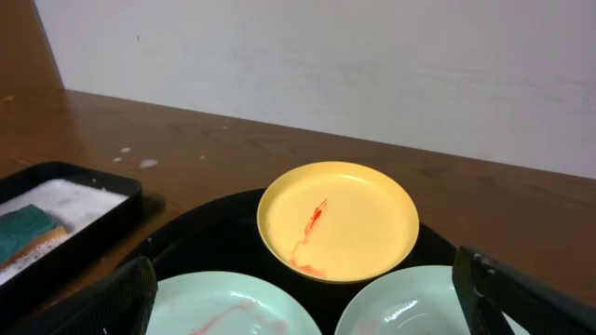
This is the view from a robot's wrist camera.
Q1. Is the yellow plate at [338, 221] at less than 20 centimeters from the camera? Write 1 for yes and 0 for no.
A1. 0

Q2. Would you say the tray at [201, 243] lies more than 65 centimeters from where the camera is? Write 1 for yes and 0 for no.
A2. 0

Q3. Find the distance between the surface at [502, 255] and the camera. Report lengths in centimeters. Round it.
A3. Around 35 centimeters.

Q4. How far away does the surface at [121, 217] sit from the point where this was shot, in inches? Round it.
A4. Around 14 inches.

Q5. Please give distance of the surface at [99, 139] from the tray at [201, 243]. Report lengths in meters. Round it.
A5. Around 0.40 meters.

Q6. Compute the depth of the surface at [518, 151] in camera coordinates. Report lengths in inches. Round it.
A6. Around 21 inches.

